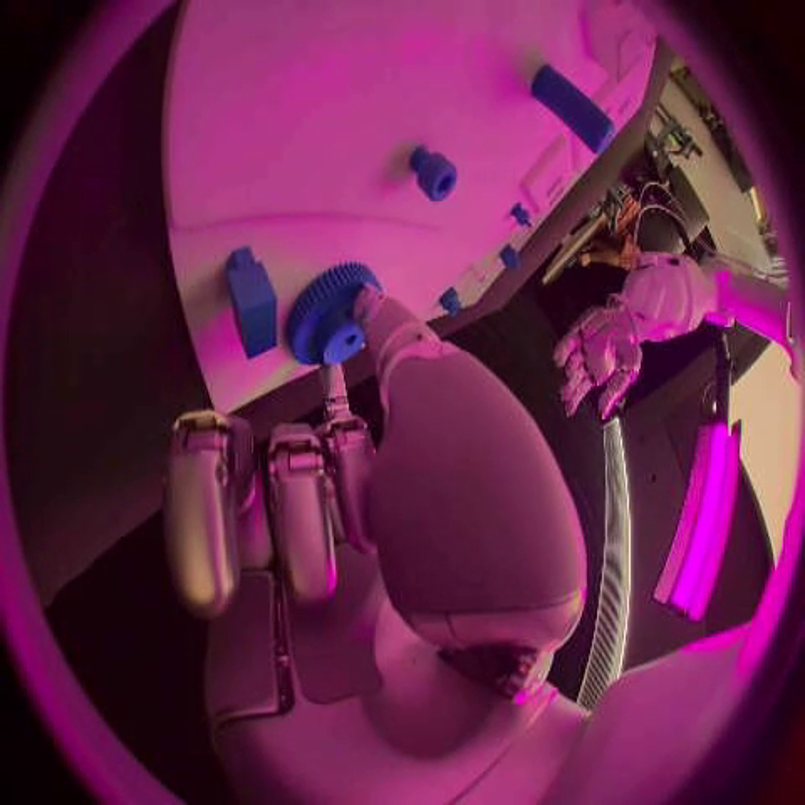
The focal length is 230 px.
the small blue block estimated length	0.031 m
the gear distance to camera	0.110 m
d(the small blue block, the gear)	0.055 m
